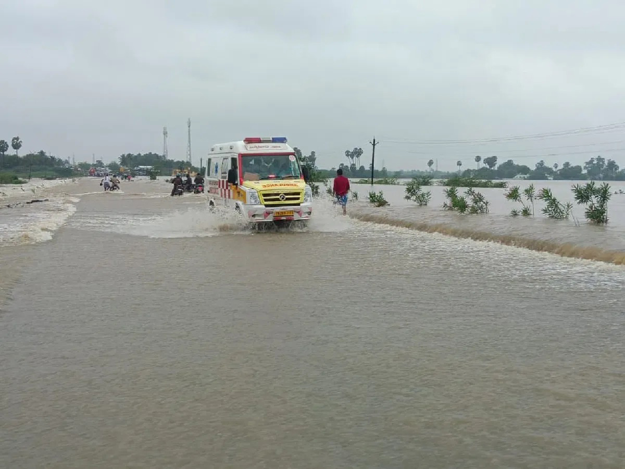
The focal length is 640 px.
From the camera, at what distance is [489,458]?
3650mm

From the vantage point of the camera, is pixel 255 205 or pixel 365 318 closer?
pixel 365 318

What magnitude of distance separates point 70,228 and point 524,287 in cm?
1417

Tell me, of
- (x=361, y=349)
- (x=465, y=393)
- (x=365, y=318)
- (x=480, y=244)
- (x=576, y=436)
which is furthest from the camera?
(x=480, y=244)

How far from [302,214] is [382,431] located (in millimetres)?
13144

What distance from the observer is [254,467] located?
358 centimetres

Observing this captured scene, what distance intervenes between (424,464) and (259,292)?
17.8 ft

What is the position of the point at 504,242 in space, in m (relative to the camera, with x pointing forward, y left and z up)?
(15.49, -4.67, -0.18)

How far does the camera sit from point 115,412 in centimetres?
440

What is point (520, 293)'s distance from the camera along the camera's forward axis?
8.71 metres

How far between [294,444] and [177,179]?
133 feet

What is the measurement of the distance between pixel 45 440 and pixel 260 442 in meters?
1.35

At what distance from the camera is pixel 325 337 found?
636 cm

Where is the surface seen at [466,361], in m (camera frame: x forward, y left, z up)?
(5.52, -1.33, -1.10)

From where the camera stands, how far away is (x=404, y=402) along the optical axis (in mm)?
4551

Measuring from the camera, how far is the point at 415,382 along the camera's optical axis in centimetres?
498

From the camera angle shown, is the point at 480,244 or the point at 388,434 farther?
the point at 480,244

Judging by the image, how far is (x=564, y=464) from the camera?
357cm

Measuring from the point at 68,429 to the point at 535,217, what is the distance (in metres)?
21.3

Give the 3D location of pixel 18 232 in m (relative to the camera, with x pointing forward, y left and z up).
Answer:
(17.03, 7.86, 0.05)

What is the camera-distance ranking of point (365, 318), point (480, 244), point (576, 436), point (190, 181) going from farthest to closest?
1. point (190, 181)
2. point (480, 244)
3. point (365, 318)
4. point (576, 436)

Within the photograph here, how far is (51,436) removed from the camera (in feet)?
13.2
